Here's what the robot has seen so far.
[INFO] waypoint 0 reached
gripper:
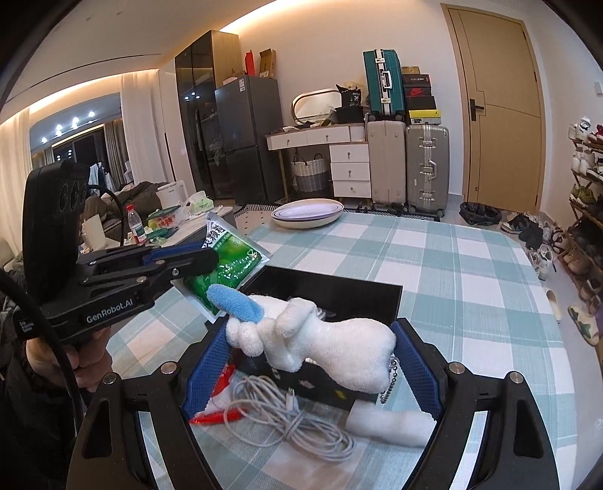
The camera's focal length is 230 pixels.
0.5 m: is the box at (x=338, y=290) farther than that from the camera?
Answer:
No.
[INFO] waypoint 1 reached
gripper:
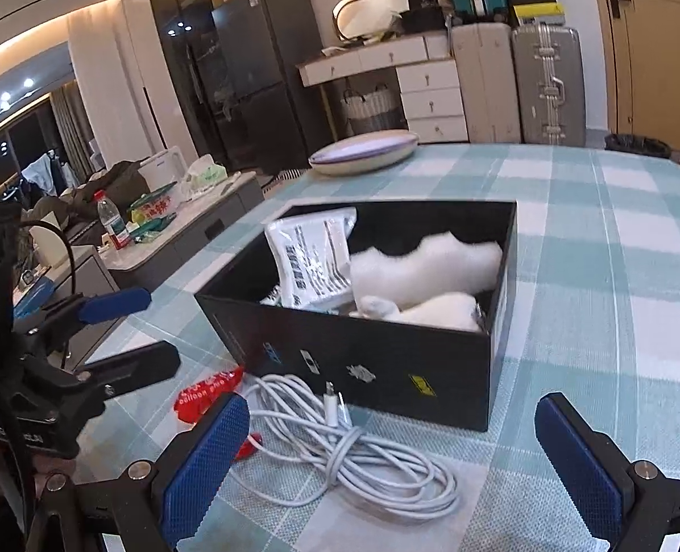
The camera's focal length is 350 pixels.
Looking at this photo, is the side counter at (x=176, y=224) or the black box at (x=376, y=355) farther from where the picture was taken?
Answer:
The side counter.
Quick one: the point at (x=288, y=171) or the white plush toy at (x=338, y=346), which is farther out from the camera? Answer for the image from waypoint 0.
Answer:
The point at (x=288, y=171).
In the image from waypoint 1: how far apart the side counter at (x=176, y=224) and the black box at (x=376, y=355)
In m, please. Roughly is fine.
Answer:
1.03 m.
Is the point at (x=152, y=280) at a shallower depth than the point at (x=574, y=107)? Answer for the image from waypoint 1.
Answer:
Yes.
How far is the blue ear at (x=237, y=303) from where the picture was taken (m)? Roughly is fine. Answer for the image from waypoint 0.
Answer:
0.11 m.
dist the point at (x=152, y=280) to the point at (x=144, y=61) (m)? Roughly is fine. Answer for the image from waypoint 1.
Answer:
2.97 m.
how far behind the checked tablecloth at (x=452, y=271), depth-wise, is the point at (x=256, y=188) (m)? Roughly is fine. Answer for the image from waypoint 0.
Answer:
1.97 m.
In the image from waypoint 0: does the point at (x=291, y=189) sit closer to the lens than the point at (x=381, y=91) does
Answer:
No.
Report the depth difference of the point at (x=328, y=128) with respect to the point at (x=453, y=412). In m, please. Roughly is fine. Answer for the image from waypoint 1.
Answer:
2.17 m.
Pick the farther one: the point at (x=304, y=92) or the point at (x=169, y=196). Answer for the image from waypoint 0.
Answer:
The point at (x=304, y=92).
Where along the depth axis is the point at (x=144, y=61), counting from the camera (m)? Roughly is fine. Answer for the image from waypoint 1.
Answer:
2.49 m.
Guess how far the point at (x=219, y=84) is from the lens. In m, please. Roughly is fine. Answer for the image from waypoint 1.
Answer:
2.39 m.
